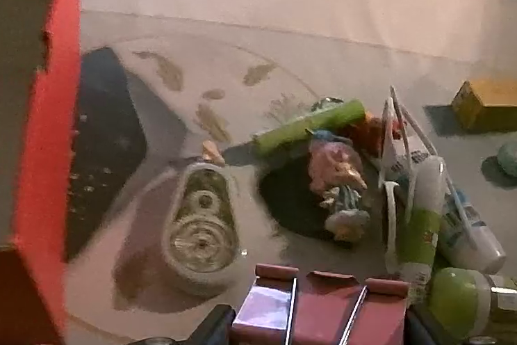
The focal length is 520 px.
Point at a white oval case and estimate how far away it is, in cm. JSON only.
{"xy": [201, 230], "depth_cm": 28.1}
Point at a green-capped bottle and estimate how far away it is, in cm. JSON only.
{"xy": [493, 300], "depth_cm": 27.2}
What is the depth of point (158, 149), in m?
0.32
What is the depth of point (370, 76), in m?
0.42
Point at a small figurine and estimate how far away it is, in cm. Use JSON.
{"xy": [340, 181], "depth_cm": 31.5}
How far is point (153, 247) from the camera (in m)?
0.28
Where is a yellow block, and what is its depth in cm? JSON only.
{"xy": [496, 105], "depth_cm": 40.3}
